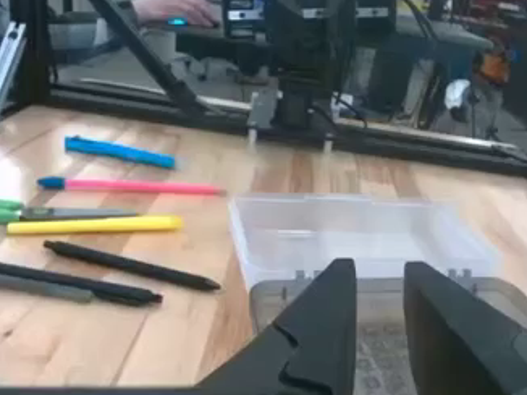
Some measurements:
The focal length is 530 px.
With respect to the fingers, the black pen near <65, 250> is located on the left.
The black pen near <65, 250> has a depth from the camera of 40.8 centimeters.
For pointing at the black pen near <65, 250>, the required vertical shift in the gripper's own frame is down.
